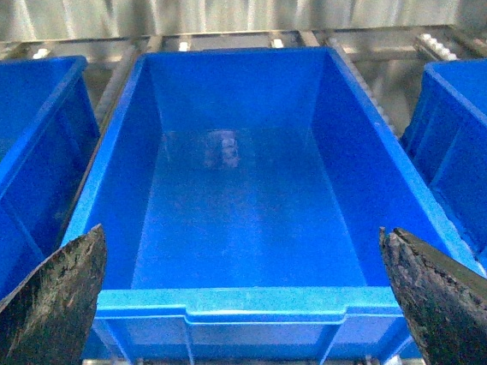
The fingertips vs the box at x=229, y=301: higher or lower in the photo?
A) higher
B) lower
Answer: A
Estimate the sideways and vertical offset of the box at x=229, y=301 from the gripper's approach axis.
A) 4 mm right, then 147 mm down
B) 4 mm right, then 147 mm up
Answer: A
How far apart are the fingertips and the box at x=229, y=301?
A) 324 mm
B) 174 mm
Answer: B
